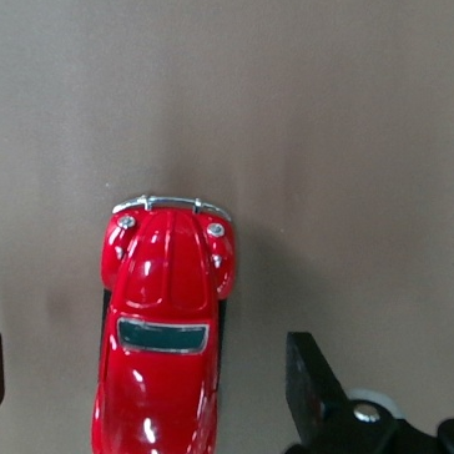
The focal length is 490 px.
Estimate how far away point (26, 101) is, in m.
0.172
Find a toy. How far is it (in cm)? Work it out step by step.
Location: (160, 354)
Edge pixels: (103, 323), (220, 329)
Size in pixels = sqrt((220 - 103)^2 + (329 - 323)^2) = 117 px
Physical size: about 3.5 cm
Distance = focal length * physical size / size in pixels = 490 * 3.5 / 117 = 14.7 cm
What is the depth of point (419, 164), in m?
0.172
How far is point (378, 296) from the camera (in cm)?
17.9
